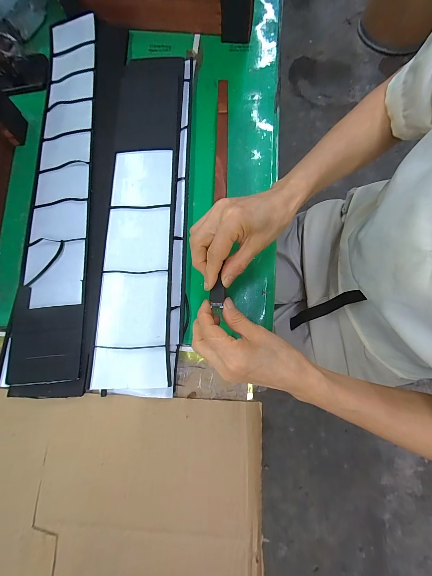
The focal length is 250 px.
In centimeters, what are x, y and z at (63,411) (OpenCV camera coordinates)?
(-18.9, 15.4, 30.7)

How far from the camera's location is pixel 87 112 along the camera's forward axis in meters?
0.417

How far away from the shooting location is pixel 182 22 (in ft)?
1.515

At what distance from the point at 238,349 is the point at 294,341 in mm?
268

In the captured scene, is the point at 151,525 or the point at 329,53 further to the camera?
the point at 329,53

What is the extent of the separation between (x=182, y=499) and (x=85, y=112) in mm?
578

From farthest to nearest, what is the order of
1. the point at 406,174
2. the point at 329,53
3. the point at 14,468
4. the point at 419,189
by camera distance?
the point at 329,53 → the point at 14,468 → the point at 406,174 → the point at 419,189

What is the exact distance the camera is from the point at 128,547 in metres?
0.270

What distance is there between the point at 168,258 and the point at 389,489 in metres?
1.083

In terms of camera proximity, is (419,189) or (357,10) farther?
(357,10)

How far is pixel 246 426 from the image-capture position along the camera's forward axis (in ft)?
0.990

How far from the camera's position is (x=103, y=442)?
299 mm

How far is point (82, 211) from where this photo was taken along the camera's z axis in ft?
1.221

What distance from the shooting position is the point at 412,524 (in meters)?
0.824

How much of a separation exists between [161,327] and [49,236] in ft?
0.717

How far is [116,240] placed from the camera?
352 mm

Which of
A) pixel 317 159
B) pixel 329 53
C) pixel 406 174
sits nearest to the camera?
pixel 406 174

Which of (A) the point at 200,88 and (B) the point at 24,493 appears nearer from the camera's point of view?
(B) the point at 24,493

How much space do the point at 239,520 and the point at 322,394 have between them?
0.596ft

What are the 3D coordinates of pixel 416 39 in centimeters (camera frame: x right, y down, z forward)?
(99.1, -122.6, 125.4)

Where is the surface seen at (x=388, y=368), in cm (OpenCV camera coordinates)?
(27.7, 13.0, 40.6)

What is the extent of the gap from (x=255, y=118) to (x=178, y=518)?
1.845 ft

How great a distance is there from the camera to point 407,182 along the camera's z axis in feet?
0.696
